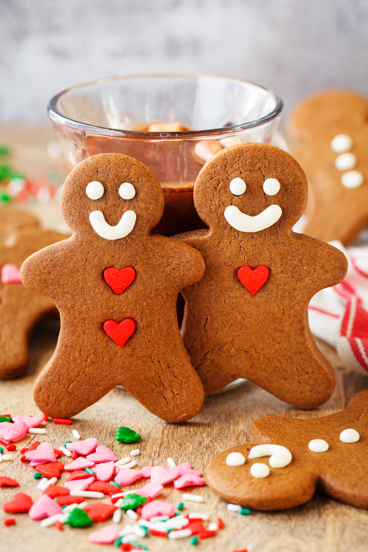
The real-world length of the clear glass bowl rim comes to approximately 9 cm.
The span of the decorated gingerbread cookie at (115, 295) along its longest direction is 10 cm.
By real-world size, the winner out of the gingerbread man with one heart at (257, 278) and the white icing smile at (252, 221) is the gingerbread man with one heart.
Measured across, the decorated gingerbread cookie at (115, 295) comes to 6 cm.
